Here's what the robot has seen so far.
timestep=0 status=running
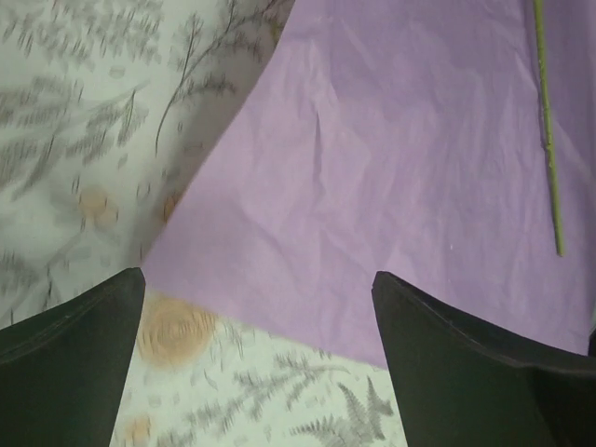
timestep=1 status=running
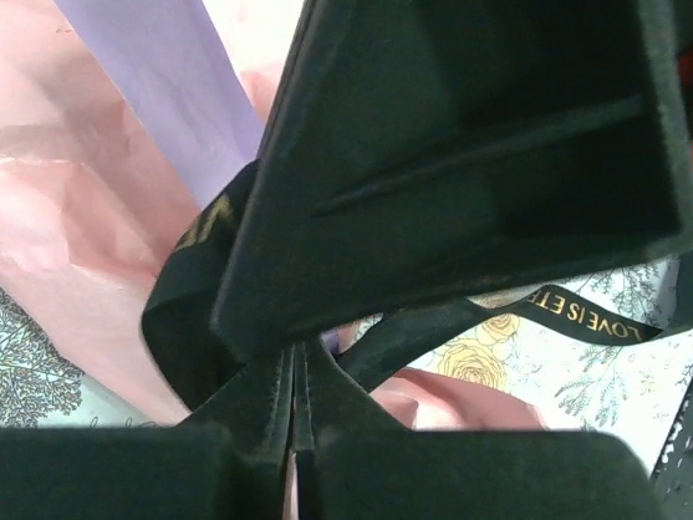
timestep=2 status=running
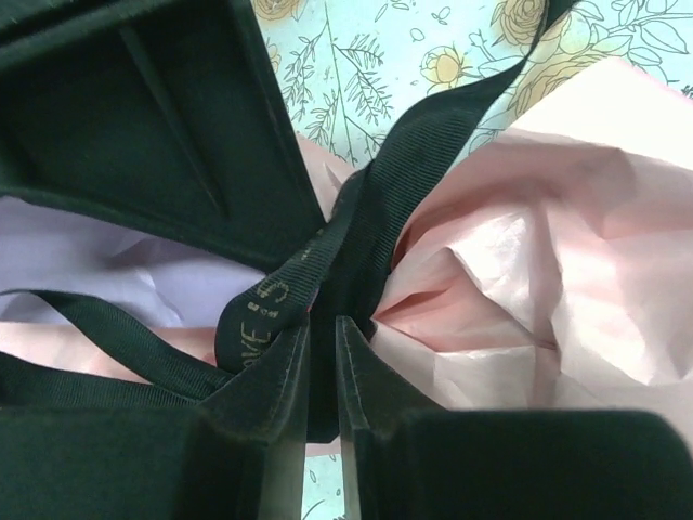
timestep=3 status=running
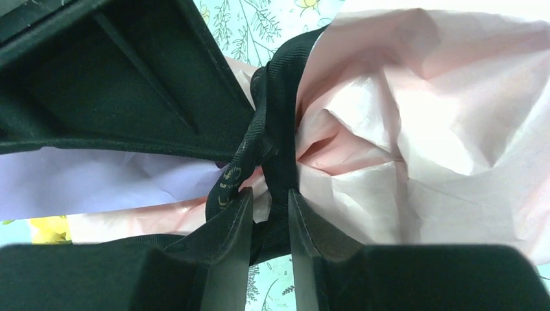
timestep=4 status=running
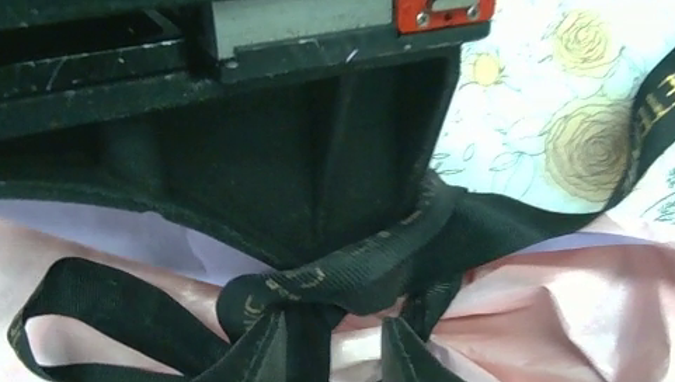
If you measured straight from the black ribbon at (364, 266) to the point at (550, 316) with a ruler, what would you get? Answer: My estimate is 0.059 m.
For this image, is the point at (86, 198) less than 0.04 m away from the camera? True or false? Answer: False.
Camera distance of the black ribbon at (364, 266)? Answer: Looks like 0.137 m.
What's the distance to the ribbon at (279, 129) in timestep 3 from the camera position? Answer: Close to 0.131 m.
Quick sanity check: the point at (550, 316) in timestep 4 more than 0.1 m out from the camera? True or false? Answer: True.
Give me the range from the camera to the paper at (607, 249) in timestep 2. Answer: That's 0.100 m.
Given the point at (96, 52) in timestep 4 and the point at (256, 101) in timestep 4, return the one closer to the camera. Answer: The point at (96, 52) in timestep 4, by the look of it.
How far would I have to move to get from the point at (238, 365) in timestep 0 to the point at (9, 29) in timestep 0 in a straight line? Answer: ~0.181 m
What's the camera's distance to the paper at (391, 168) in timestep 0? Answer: Roughly 0.266 m from the viewpoint.
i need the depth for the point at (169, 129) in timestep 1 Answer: The camera is 0.183 m from the point at (169, 129) in timestep 1.
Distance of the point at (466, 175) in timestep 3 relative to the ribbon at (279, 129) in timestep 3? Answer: Best guess: 0.081 m.
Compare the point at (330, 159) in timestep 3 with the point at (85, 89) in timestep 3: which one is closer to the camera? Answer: The point at (85, 89) in timestep 3, by the look of it.
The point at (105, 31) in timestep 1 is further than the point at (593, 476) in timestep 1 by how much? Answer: Roughly 0.141 m farther from the camera.
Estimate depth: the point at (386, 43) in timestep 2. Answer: Somewhere near 0.219 m.
